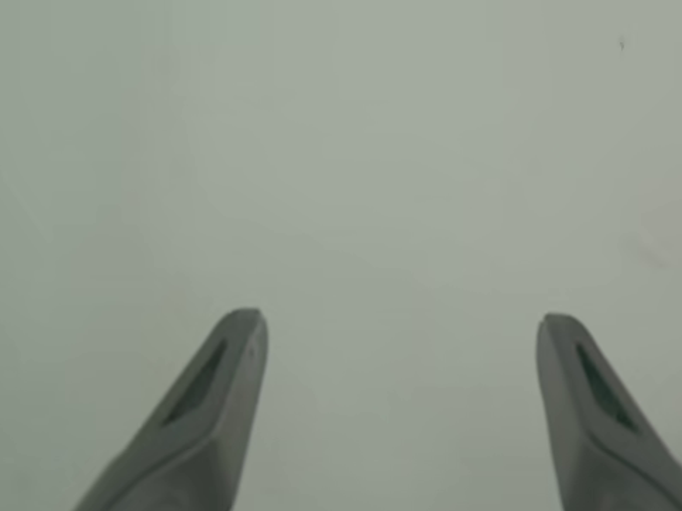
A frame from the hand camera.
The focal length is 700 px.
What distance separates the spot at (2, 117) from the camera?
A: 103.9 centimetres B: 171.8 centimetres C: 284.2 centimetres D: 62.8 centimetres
D
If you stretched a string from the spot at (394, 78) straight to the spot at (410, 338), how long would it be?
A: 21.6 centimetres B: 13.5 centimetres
A
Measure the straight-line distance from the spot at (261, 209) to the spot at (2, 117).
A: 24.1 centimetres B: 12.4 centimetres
A
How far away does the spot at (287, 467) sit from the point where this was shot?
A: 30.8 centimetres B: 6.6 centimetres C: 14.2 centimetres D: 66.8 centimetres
D
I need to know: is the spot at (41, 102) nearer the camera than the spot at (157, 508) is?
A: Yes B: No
B
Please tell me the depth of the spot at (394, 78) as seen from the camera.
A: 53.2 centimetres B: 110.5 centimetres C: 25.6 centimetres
A
